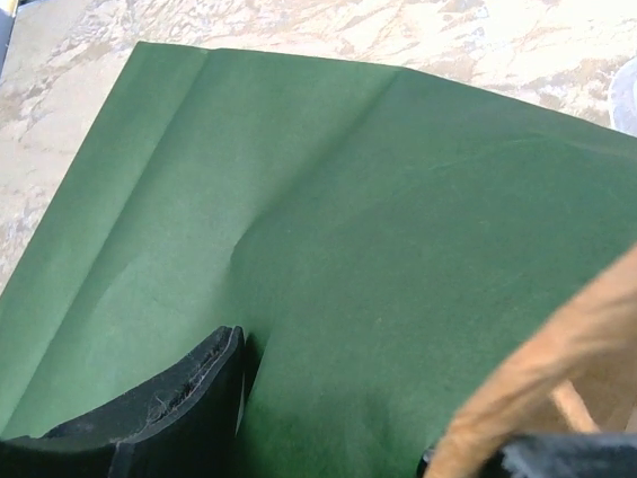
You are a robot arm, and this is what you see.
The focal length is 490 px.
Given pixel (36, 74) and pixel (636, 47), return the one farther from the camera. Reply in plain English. Between pixel (36, 74) and pixel (636, 47), the object deeper in the scene is pixel (36, 74).
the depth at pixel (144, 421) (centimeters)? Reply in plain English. The depth at pixel (144, 421) is 7.6 centimeters.
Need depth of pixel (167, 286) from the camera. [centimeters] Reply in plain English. Pixel (167, 286) is at a depth of 19.9 centimeters.
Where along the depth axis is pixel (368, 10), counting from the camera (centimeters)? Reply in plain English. Pixel (368, 10) has a depth from the camera of 34.9 centimeters.
